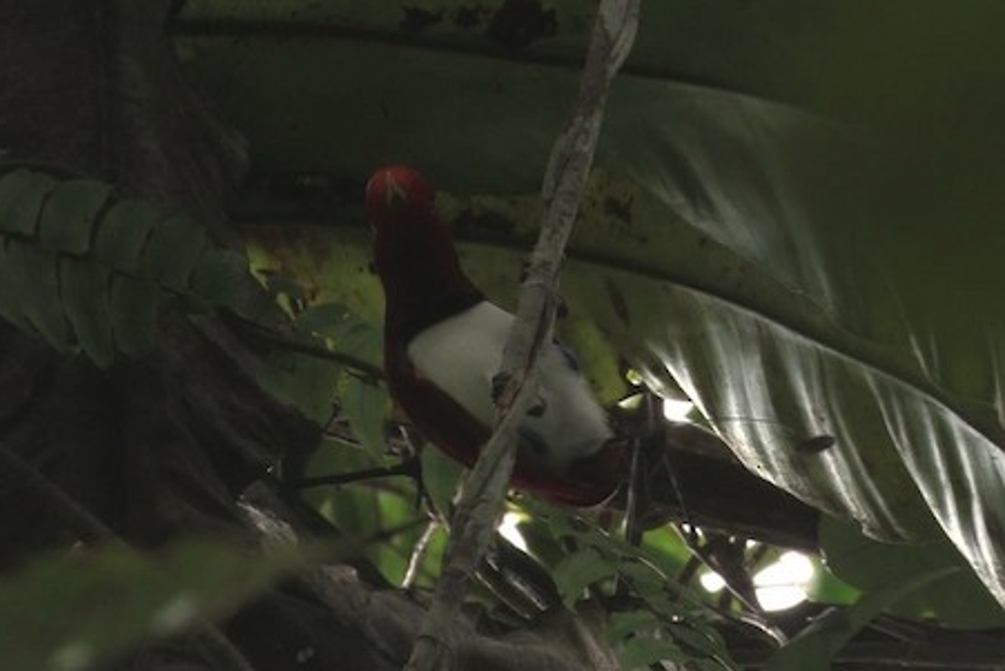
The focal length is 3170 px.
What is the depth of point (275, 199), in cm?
142.0
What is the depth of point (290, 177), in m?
1.419
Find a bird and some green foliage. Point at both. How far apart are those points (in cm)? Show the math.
Bird: at (469, 357), depth ≈ 126.9 cm
Green foliage: at (67, 255), depth ≈ 120.5 cm
Offset in the image plane ≈ 16.1 cm
Depth offset = 126.9 - 120.5 = 6.4 cm
Total distance = sqrt(offset in the image plane^2 + depth offset^2) = sqrt(16.1^2 + 6.4^2) = 17.3 cm
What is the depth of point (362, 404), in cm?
132.4
